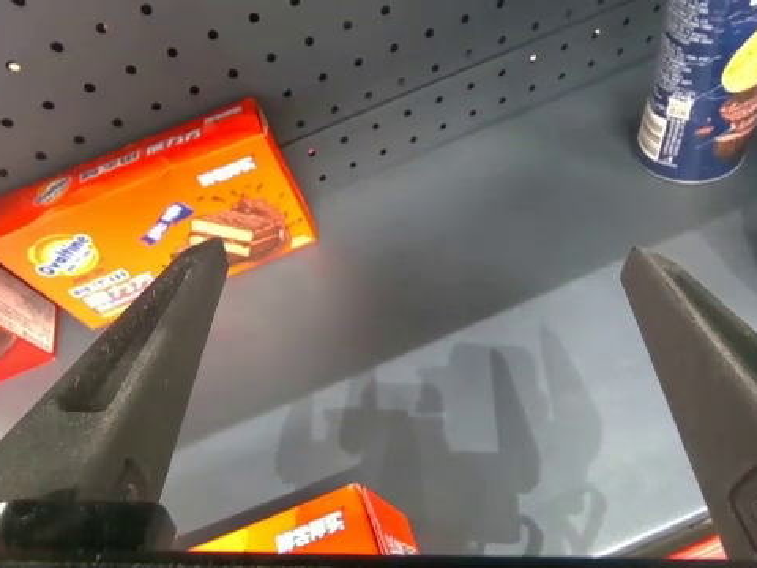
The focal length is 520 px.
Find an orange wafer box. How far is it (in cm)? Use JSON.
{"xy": [87, 231], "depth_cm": 30.9}
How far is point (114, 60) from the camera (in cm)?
29.5
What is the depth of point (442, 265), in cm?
34.0
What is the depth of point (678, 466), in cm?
25.1
